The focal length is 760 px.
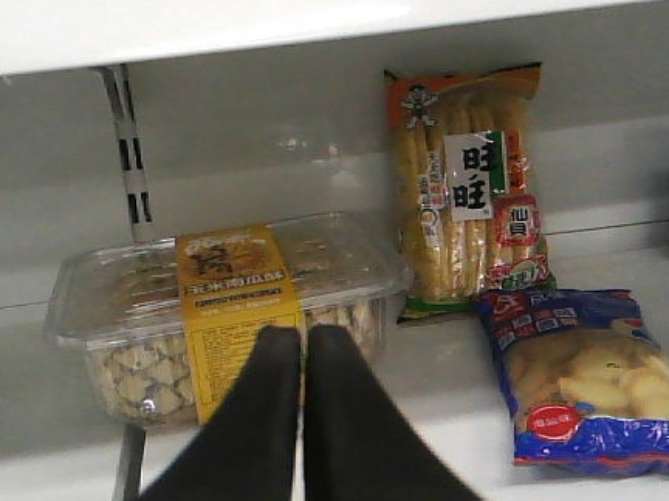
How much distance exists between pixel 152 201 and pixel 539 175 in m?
0.353

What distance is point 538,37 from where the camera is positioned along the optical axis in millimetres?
663

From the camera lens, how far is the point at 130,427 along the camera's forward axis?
0.537 meters

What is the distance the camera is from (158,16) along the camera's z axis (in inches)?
9.94

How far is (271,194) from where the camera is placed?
2.225ft

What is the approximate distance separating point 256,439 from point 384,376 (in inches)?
19.20

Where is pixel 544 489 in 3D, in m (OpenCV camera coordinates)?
(0.116, 0.132, 0.443)

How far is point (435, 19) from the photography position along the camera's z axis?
26.5 centimetres

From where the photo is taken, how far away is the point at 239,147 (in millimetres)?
658

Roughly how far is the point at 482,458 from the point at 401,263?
5.46 inches

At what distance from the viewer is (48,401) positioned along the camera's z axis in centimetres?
57.4

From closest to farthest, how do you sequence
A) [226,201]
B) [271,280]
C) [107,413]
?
1. [271,280]
2. [107,413]
3. [226,201]

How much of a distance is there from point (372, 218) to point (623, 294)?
219mm

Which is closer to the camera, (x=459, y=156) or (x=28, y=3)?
(x=28, y=3)

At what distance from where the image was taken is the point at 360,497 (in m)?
0.074

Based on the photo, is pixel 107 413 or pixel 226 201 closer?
pixel 107 413

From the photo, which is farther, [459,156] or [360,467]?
[459,156]

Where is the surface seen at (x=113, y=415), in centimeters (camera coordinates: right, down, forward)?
(-14.7, 11.0, 51.7)

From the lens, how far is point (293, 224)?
2.001 ft

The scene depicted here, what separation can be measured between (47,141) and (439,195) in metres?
0.331

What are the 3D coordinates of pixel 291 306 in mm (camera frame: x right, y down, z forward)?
(-26, 36, 484)

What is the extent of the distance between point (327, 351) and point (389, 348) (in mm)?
501

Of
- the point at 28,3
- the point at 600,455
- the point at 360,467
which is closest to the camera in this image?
the point at 360,467
